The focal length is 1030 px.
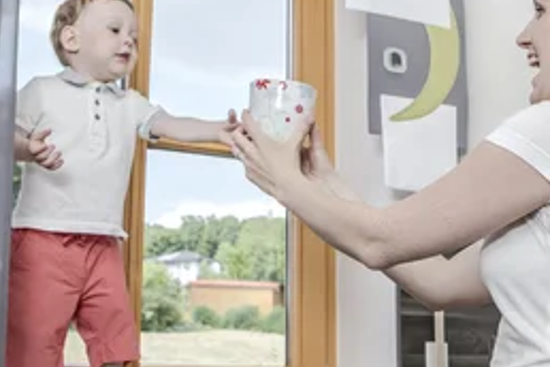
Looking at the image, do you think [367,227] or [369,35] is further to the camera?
[369,35]

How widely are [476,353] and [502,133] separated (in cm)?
132

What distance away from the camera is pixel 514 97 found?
2259 mm

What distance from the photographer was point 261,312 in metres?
2.30

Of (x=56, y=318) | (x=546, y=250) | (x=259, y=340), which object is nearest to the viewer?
(x=546, y=250)

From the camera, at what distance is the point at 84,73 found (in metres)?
2.06

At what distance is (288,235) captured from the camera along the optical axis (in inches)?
93.0

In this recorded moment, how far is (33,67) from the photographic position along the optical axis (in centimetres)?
216

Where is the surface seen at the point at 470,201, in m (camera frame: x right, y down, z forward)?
(0.21, 0.02, 1.11)

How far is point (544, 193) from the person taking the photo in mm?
1103

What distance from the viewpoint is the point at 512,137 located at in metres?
1.11

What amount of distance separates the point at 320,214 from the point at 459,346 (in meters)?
1.19

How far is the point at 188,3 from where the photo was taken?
2380 mm

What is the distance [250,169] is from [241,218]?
94cm

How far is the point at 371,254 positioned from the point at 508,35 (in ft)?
4.14

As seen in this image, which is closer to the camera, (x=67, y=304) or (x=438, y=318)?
(x=67, y=304)

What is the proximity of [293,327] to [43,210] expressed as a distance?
2.11 ft

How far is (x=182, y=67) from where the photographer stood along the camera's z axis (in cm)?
234

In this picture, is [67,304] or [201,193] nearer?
[67,304]

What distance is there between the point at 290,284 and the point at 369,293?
0.59ft

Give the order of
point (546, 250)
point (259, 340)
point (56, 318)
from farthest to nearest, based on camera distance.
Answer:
point (259, 340) → point (56, 318) → point (546, 250)

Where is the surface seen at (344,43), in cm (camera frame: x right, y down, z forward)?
(17, -34, 247)

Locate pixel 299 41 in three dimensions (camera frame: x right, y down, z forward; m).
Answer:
(0.06, -0.34, 2.44)
